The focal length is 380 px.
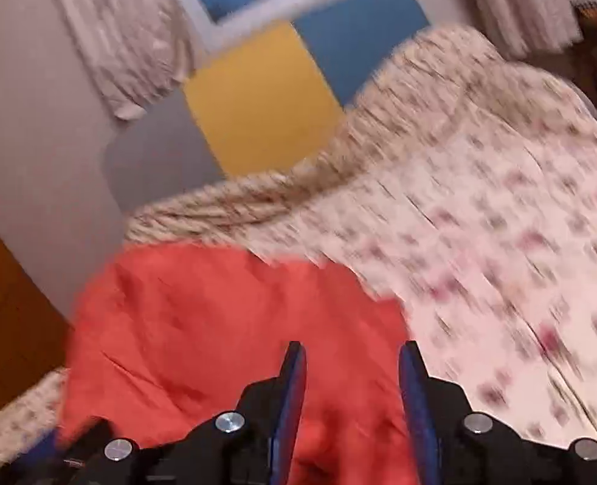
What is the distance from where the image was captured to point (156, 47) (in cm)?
107.7

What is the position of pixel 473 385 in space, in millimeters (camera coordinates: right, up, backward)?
(117, -97, -221)

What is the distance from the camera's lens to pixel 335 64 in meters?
0.99

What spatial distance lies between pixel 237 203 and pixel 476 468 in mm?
1019

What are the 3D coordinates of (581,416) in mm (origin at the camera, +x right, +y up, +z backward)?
(164, -102, -156)

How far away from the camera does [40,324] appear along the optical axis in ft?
5.10

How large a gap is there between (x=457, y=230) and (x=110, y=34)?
1267 mm

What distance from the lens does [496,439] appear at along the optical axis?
0.207 ft

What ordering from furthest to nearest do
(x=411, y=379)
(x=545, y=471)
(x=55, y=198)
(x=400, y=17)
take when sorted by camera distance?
(x=55, y=198) → (x=400, y=17) → (x=411, y=379) → (x=545, y=471)

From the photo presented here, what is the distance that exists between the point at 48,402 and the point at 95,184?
110.6 cm

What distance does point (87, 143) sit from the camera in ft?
4.42

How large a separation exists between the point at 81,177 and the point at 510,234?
1.61 metres

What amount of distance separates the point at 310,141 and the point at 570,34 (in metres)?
1.05

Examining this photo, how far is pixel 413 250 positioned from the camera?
376 mm

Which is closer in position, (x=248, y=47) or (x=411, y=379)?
(x=411, y=379)

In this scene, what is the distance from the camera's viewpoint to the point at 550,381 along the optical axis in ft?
0.62

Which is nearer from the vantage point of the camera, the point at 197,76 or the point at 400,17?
the point at 400,17

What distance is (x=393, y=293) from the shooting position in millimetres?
341

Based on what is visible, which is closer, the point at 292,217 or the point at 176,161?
the point at 292,217

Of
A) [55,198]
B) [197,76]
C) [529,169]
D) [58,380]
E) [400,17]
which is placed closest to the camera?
[529,169]

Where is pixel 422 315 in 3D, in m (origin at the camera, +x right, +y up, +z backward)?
(0.104, -0.061, -0.300)

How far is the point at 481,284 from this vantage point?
0.29m

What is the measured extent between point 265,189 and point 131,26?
0.75 meters
